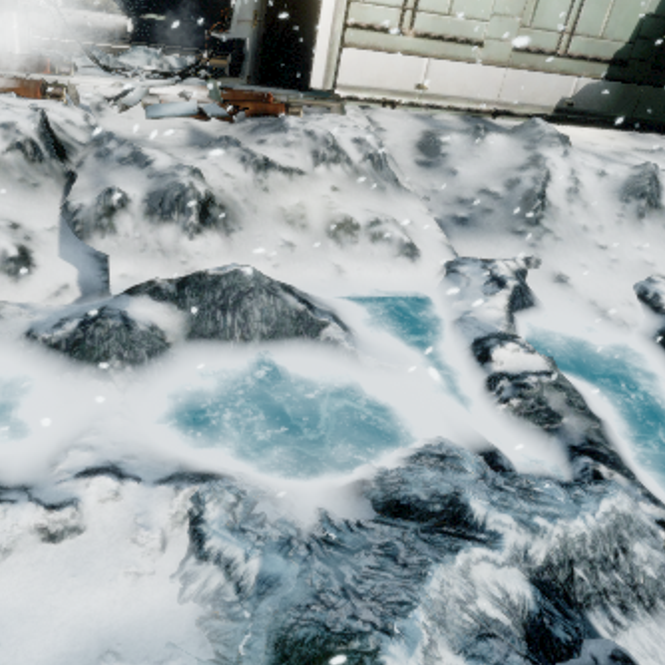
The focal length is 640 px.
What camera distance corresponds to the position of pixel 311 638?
3.71 m

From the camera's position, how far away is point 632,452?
21.0ft

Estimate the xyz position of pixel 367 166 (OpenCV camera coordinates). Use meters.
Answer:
(0.52, -2.55, 9.71)

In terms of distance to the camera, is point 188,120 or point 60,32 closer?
point 188,120

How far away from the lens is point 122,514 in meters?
4.41

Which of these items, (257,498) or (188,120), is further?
(188,120)

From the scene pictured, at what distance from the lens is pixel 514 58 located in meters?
13.0

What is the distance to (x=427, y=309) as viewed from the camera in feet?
27.0

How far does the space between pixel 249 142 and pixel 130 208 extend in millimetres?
2568

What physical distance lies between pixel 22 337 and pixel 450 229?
6.26 metres

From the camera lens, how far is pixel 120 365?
582 cm

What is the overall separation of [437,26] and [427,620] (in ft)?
37.6

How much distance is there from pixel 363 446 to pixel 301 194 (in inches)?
164

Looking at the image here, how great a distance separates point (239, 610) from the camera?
4.00m

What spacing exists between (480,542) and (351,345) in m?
2.88

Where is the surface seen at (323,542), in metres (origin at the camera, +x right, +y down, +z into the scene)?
(-0.07, 1.48, 4.54)

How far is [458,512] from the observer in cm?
463

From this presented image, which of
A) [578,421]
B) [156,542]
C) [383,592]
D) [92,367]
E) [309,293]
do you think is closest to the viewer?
[383,592]

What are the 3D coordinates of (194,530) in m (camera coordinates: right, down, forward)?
(-0.97, 1.37, 4.41)

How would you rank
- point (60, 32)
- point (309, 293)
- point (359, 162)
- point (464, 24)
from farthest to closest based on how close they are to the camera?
point (60, 32)
point (464, 24)
point (359, 162)
point (309, 293)

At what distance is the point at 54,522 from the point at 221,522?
3.66ft

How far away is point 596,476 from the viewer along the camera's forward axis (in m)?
5.55
